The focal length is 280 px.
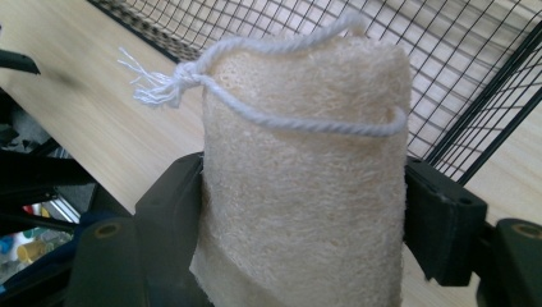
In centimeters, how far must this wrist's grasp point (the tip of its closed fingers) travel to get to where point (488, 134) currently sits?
17.0

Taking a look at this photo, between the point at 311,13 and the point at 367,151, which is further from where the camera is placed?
the point at 311,13

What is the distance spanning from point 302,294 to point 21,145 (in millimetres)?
1761

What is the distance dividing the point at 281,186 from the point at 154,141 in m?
0.276

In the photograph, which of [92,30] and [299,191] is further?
[92,30]

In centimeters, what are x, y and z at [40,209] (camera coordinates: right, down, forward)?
(-112.7, 27.4, 135.0)

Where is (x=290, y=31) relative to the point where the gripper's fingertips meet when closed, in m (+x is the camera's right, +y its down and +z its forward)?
(0.009, -0.113, 0.129)

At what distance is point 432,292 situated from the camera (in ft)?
0.716

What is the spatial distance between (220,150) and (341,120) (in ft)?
0.104

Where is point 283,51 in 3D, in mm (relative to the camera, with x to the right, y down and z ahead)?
(3, -23, 64)

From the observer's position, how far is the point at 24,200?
119.6 cm

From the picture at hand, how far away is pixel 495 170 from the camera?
0.642ft

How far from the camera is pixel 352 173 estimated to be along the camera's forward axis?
2.57 inches

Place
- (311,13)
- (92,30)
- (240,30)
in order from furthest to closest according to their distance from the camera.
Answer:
(92,30), (240,30), (311,13)

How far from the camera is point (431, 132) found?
0.208 meters

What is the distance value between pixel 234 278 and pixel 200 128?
22.4cm

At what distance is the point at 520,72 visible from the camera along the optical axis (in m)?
0.183

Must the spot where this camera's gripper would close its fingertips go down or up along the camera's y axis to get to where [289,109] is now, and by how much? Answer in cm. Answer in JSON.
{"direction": "up", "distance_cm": 1.7}

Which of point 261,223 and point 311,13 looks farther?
point 311,13

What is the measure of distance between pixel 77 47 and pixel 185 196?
372 millimetres

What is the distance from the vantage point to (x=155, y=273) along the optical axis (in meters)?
0.068

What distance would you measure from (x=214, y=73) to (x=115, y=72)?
0.309 metres

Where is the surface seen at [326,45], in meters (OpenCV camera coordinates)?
(0.013, -0.024, 0.063)

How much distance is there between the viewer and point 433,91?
0.672ft

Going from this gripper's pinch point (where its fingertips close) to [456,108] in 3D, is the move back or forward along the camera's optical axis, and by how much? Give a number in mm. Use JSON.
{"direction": "forward", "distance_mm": 88}

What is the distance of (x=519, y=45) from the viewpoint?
18.6 cm

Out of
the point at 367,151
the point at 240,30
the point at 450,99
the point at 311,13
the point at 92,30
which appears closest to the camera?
the point at 367,151
